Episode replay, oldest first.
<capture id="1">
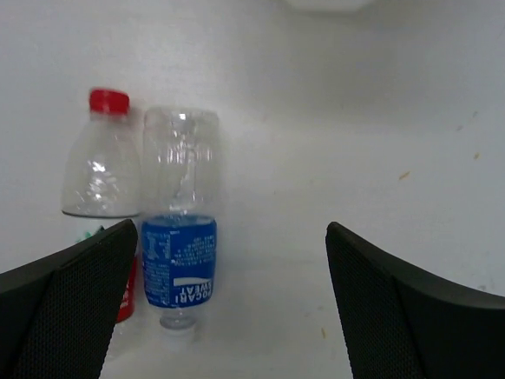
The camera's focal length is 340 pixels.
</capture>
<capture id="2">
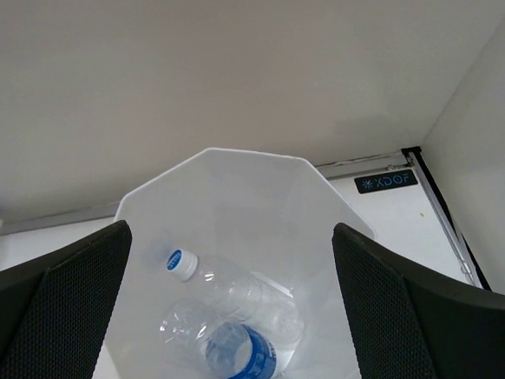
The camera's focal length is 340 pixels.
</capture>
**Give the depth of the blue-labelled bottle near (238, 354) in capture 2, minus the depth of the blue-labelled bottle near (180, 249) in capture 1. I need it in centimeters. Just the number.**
11.4

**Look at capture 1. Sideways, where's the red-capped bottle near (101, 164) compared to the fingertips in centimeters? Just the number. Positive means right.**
-11.5

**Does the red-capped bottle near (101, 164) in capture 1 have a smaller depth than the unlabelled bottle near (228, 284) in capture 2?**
yes

